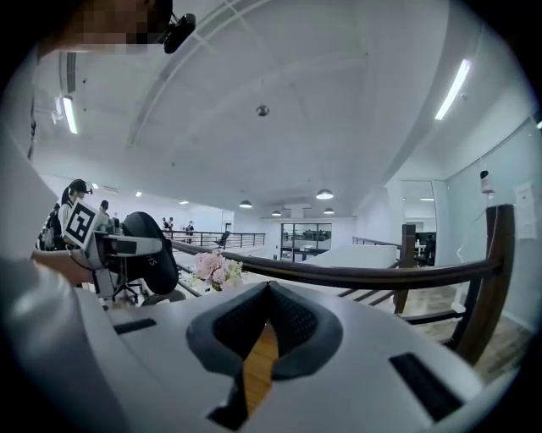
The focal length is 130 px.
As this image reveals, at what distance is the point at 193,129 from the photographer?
2346 mm

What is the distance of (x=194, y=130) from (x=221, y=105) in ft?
3.233

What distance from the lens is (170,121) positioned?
1961 mm

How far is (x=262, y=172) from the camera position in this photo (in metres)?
4.175

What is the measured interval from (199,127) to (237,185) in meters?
2.858

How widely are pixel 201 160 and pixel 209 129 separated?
1237 mm

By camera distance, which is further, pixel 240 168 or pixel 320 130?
pixel 240 168

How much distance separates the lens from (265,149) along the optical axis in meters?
3.139

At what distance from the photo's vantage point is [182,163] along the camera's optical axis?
3.237 metres

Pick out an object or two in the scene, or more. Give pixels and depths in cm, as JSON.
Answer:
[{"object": "case", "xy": [161, 275], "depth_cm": 16.7}]

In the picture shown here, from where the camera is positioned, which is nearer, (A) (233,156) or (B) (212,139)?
(B) (212,139)

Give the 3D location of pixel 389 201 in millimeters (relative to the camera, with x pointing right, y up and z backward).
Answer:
(2446, 353, -2064)

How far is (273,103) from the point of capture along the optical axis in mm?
1893

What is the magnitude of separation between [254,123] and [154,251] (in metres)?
3.054

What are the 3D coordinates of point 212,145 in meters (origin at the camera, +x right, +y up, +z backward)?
(-1.519, 1.925, -2.930)

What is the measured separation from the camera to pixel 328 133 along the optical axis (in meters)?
2.441

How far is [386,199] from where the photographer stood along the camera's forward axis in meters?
2.182

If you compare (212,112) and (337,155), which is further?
(337,155)
